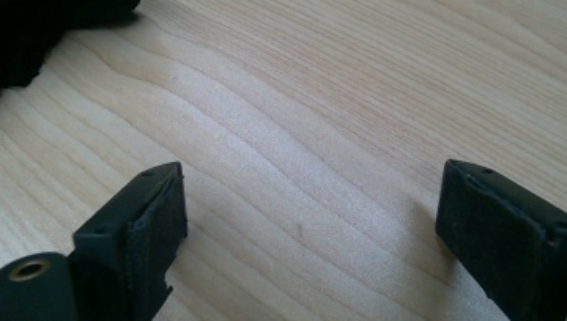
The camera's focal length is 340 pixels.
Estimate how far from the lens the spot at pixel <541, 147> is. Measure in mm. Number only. 119
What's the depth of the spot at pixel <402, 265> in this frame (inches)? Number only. 3.9
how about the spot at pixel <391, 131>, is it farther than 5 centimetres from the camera Yes.
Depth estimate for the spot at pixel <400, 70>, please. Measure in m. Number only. 0.136
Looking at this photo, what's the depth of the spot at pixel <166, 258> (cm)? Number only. 7.6
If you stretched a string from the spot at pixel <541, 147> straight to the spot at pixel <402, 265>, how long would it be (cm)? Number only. 6.9
